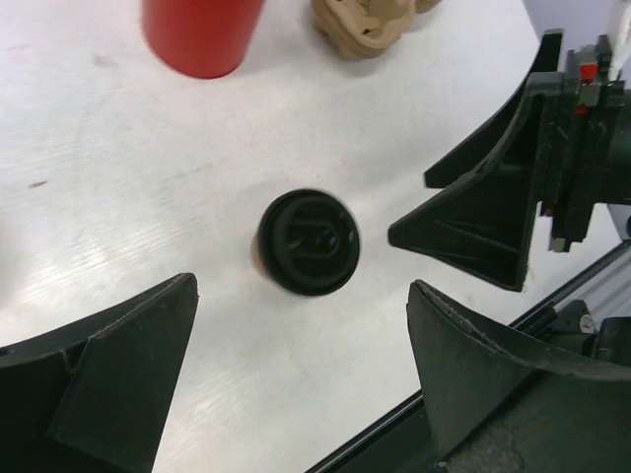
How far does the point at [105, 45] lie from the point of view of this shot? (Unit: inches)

14.3 in

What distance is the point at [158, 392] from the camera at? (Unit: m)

0.114 m

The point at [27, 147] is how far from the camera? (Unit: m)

0.328 m

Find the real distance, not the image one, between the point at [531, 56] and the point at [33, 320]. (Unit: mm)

730 mm

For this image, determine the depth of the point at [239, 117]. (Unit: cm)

40.4 cm

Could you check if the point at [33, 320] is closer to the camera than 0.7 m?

yes

